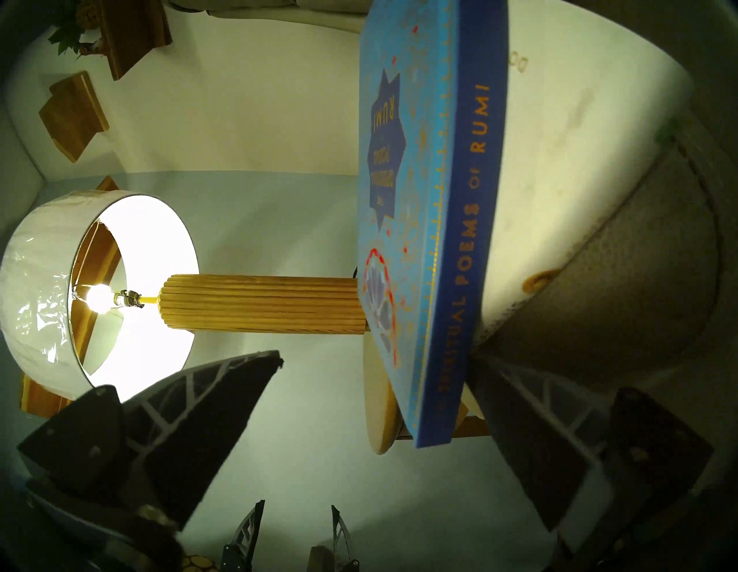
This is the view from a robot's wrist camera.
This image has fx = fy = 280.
Prompt: What's the spatial distance between the white book at (579, 140) and point (239, 37)? Report lengths in cm.
Response: 115.0

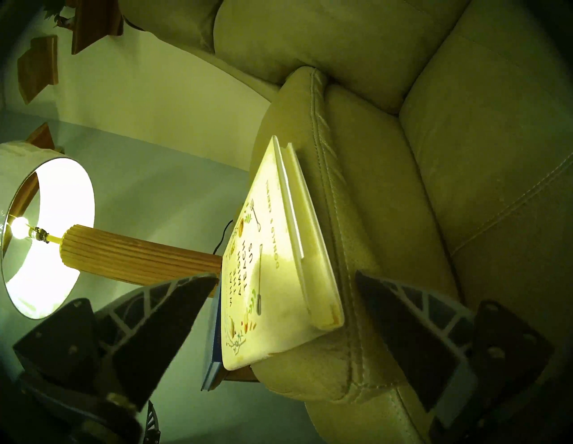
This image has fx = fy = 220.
Prompt: What's the spatial distance between point (197, 64) and point (224, 173)? Report lengths in cm.
Response: 59.5

